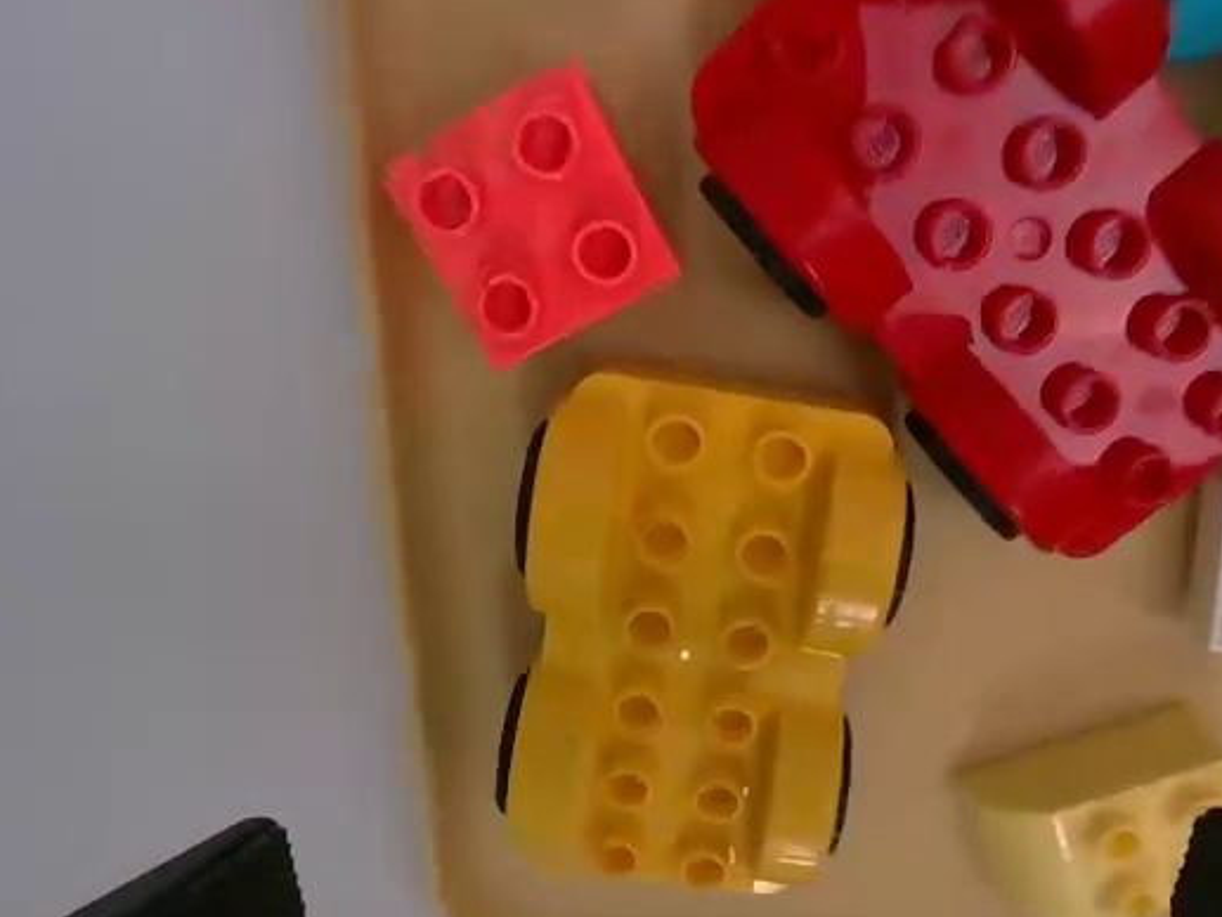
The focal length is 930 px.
**Which way should the yellow block at (1086, 816) slide to reach the nearer side edge of the photo, left or right?**
right

**Measuring each object's horizontal distance from the right edge of the image, which is farther, the yellow block at (1086, 816) or the red two-by-two brick at (523, 209)?**
the red two-by-two brick

